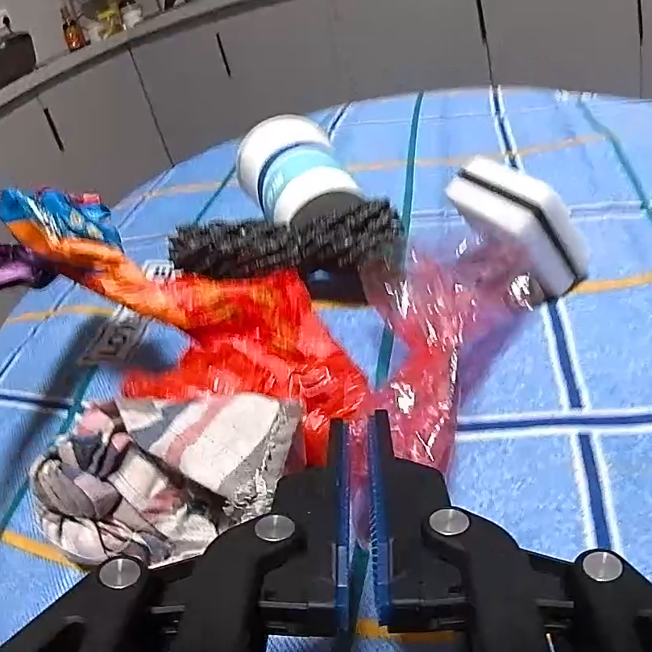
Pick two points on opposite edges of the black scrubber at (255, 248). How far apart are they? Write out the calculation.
Physical span ≈ 11.7 cm
Endpoints: (171, 259), (401, 230)
Span in pixels = √((401 − 171)² + (259 − 230)²) = 232 px
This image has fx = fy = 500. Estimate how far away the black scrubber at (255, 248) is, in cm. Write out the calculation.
Depth = focal length × physical span ÷ span in pixels = 500 × 11.7 ÷ 232 = 25.2 cm
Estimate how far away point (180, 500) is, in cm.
15.1
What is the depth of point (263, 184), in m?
0.285
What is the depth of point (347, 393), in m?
0.164
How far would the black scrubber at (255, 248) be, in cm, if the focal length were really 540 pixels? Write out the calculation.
Depth = focal length × physical span ÷ span in pixels = 540 × 11.7 ÷ 232 = 27.2 cm
